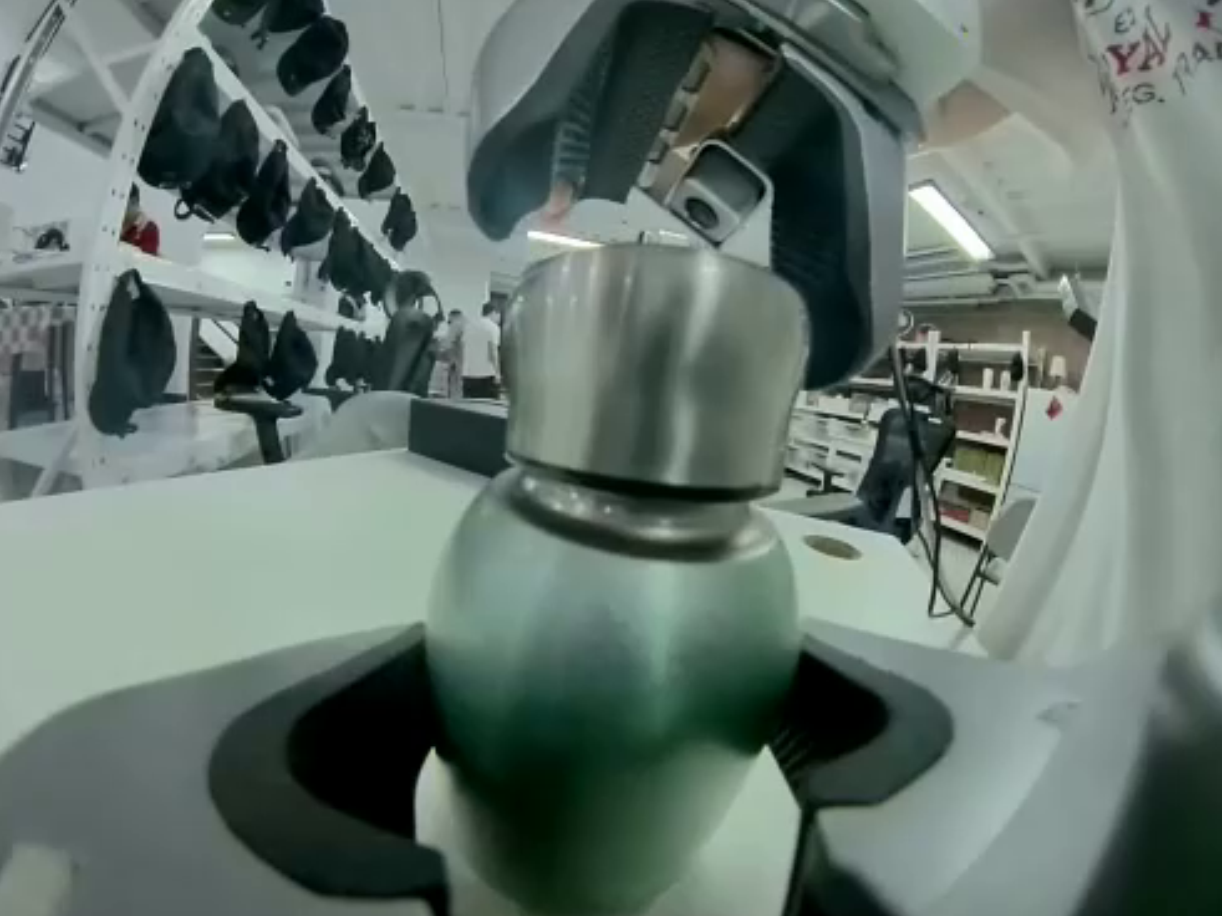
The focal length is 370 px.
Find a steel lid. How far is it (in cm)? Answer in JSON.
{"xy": [645, 377], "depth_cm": 5.8}
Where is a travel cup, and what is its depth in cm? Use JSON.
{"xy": [611, 685], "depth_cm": 5.7}
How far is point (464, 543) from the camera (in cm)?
7.3
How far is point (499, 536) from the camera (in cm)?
6.8
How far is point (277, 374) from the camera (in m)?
0.88
